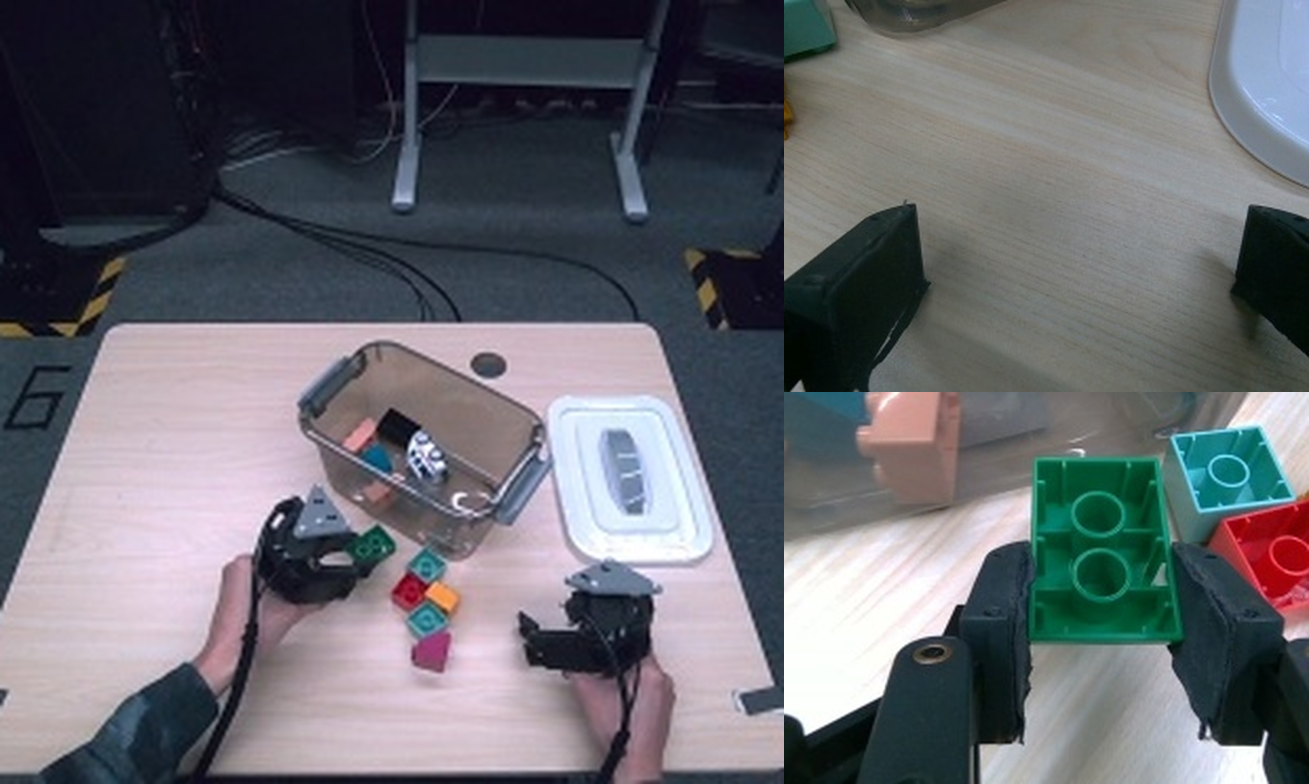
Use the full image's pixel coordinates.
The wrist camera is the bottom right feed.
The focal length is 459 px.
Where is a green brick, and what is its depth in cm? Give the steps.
Pixel: (1103, 549)
Edges: (1031, 551), (1171, 551)
Size in pixels = 1171 − 1031 = 140 px
Physical size ≈ 3.0 cm
Depth = focal length × physical size ÷ size in pixels = 459 × 3.0 ÷ 140 = 9.8 cm
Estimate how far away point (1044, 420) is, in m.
0.138
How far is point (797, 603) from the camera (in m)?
0.149
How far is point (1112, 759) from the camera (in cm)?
12.7
